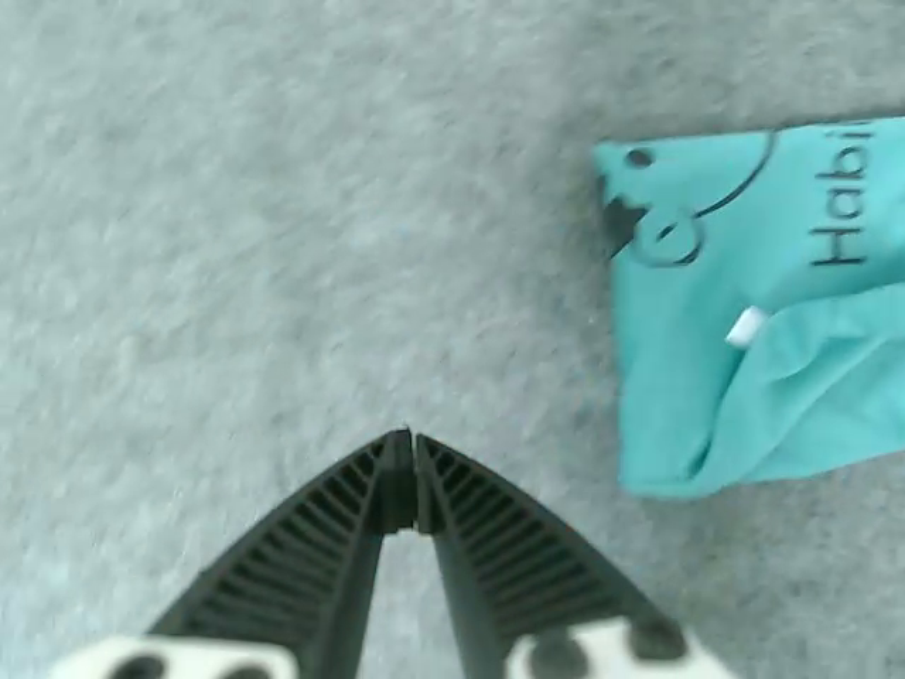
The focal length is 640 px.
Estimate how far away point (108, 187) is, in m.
0.292
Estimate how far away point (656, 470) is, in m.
0.243
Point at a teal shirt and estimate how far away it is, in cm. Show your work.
Location: (757, 313)
Endpoints: (749, 133), (776, 477)
Size in the image = sqrt((776 - 749)**2 + (477 - 133)**2) = 345 px
Real size ~ 13.4 cm
Distance from the camera = focal length * real size / size in the image = 640 * 13.4 / 345 = 24.9 cm
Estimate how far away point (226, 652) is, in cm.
7.5
